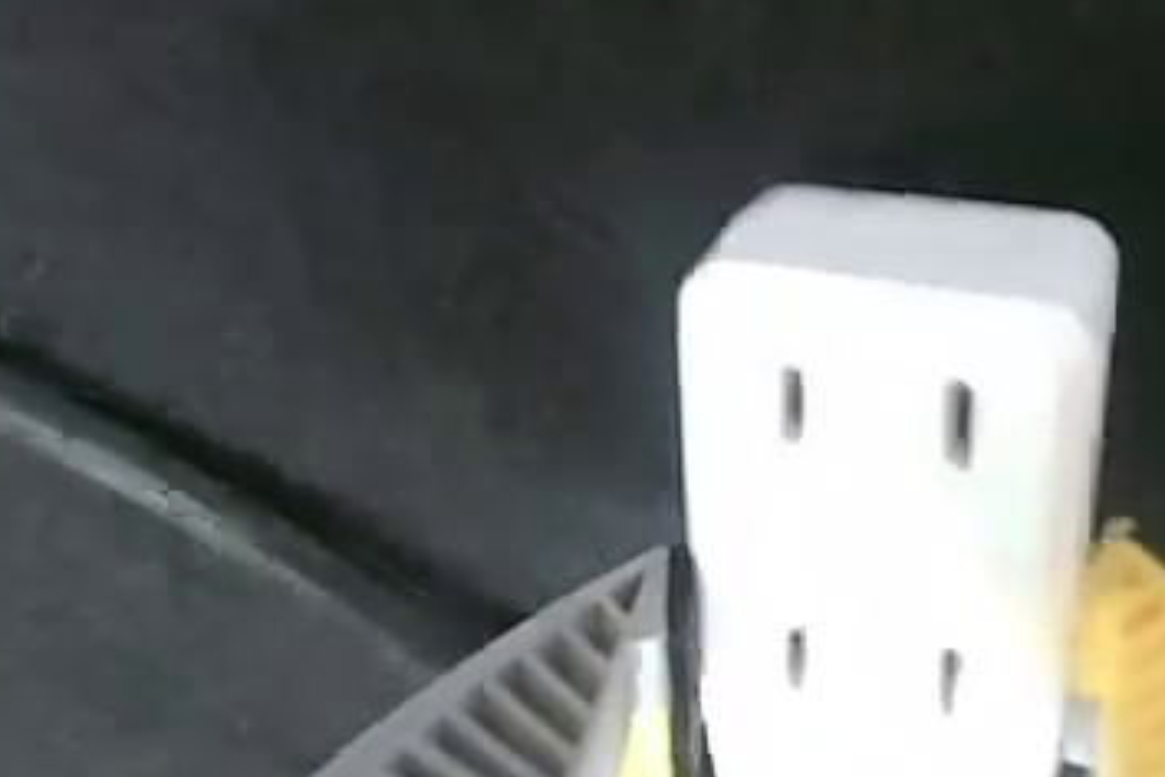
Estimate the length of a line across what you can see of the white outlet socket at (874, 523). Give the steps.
True span ≈ 3.1 cm
Edge pixels: (681, 502), (1083, 546)
Span in the image = sqrt((1083 - 681)^2 + (546 - 502)^2) = 404 px
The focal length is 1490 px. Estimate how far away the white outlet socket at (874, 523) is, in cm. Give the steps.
Distance from the camera = focal length * true span / span in the image = 1490 * 3.1 / 404 = 11.4 cm
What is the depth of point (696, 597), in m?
0.126
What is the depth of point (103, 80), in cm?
12.0
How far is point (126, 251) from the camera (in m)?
0.126
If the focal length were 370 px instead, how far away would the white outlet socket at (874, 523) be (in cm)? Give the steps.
Distance from the camera = focal length * true span / span in the image = 370 * 3.1 / 404 = 2.8 cm
